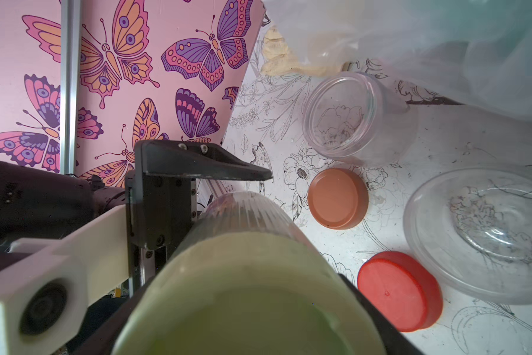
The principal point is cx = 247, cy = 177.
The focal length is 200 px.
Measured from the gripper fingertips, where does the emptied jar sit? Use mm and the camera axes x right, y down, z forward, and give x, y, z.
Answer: (105, -93, 88)
